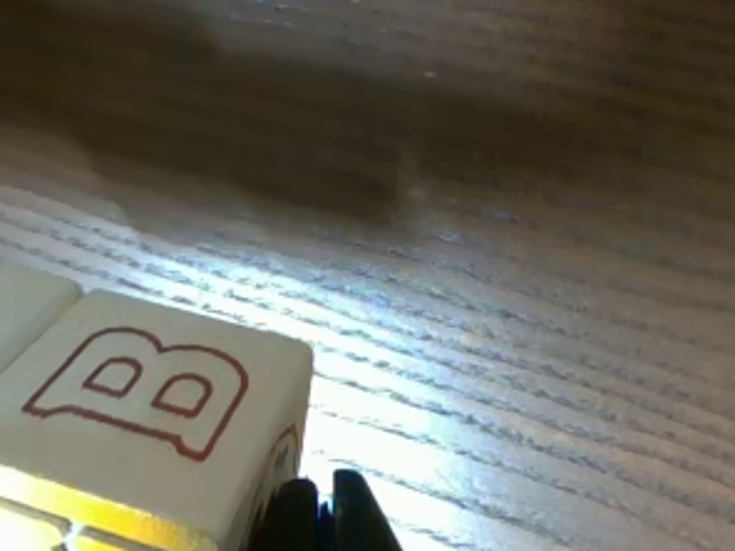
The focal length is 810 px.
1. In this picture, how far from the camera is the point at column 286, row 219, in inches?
5.6
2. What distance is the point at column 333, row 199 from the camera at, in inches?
5.5
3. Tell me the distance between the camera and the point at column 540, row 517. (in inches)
5.8
